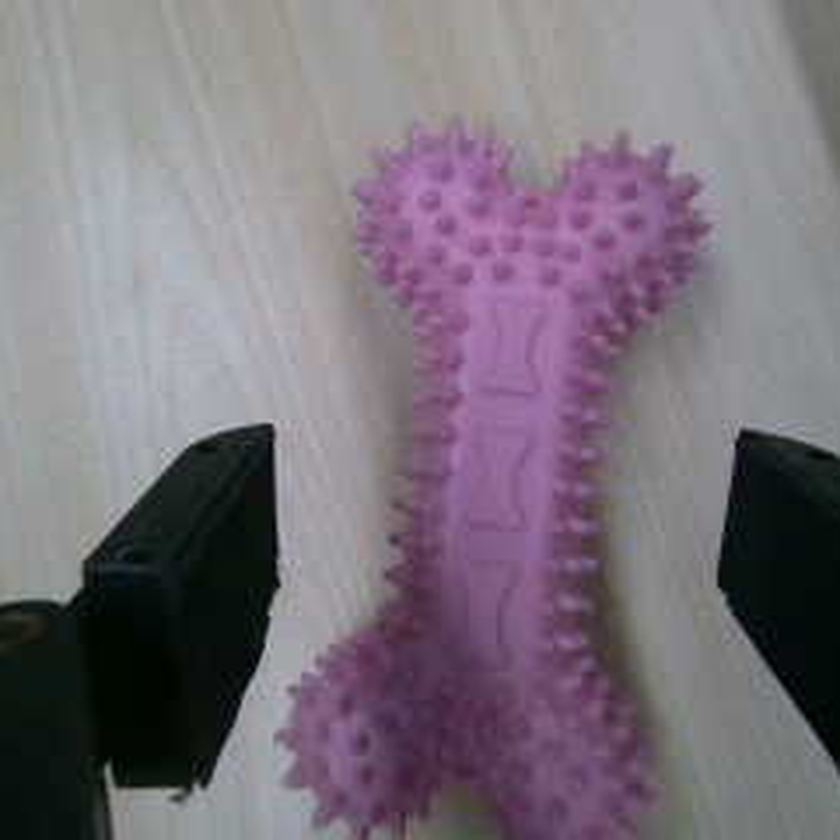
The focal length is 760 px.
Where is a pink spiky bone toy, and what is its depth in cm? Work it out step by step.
Position in the image: (467, 694)
Opposite edges: (464, 782), (522, 189)
Apparent size = √((522 − 464)² + (782 − 189)²) = 596 px
True size ≈ 9.4 cm
Distance from the camera = focal length × true size ÷ apparent size = 760 × 9.4 ÷ 596 = 12.0 cm
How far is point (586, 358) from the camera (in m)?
0.124
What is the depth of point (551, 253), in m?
0.122
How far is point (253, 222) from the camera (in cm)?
15.3
